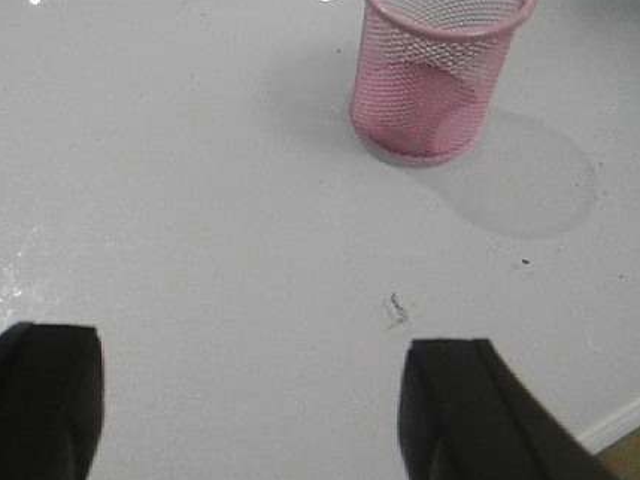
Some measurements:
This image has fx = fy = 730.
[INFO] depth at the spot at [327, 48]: 48.8 centimeters.
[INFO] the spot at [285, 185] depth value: 42.2 centimeters.
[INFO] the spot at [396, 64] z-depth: 38.4 centimeters.
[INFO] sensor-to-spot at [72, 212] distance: 40.4 centimeters.
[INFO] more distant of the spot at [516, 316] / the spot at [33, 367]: The spot at [516, 316].
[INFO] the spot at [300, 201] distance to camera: 41.6 centimeters.
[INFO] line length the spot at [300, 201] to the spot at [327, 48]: 13.0 centimeters.
